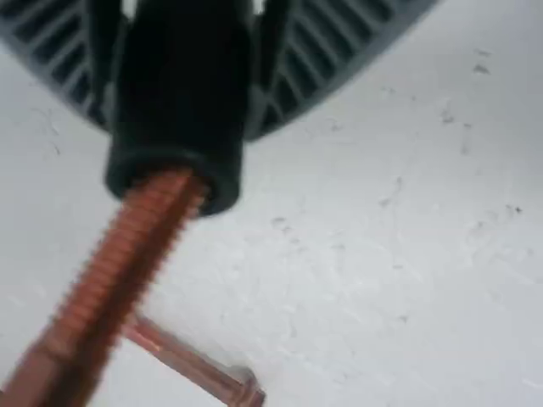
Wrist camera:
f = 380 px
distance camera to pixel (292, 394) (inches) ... 8.2
